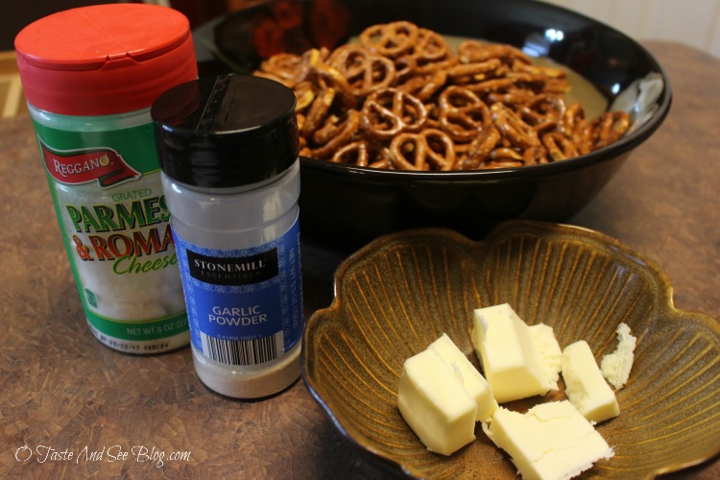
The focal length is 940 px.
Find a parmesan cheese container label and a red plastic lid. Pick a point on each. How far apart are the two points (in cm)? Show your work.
Parmesan cheese container label: pixel (117, 235), depth ≈ 36.9 cm
Red plastic lid: pixel (104, 58), depth ≈ 32.9 cm
Gap in the image plane ≈ 6.3 cm
Depth gap = 36.9 - 32.9 = 4.0 cm
Distance = √(gap in the image plane² + depth gap²) = √(6.3² + 4.0²) = 7.5 cm
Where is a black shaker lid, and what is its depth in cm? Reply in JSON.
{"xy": [226, 131], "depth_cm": 31.7}
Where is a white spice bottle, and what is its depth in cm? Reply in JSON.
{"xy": [234, 228], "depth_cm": 33.8}
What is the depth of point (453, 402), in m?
0.341
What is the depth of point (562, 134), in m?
0.477
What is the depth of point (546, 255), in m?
0.421
